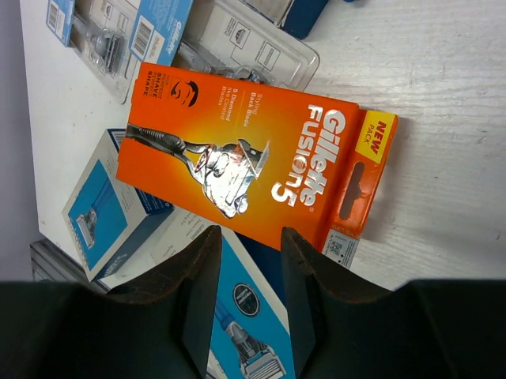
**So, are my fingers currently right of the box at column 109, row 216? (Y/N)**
Y

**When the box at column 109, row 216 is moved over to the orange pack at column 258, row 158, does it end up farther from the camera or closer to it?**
Closer

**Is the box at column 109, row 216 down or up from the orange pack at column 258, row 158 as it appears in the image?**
Down

